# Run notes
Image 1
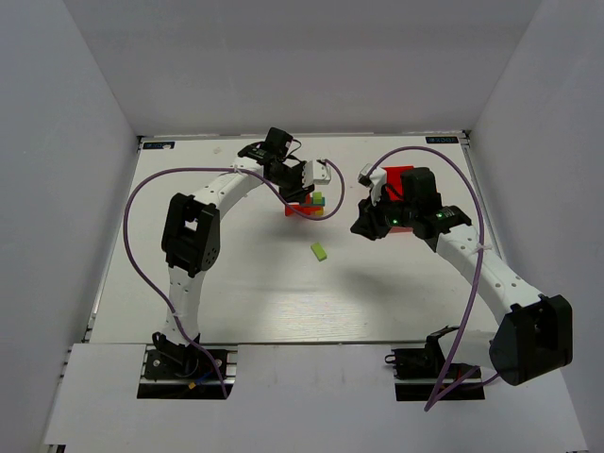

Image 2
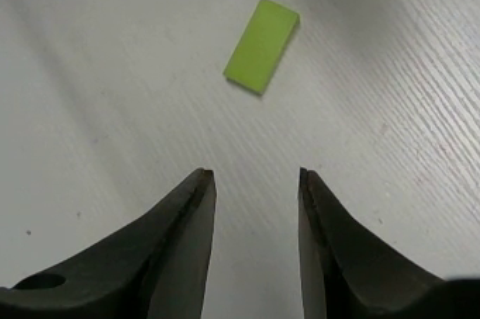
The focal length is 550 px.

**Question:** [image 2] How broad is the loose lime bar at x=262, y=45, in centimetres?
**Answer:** To grasp the loose lime bar at x=262, y=45, the gripper must open about 2.7 cm.

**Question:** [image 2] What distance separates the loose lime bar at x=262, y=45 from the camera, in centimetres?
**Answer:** The camera sees the loose lime bar at x=262, y=45 at a depth of 31.5 cm.

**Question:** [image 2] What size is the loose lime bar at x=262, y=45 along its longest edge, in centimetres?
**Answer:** The actual length of the loose lime bar at x=262, y=45 is close to 5.2 cm.

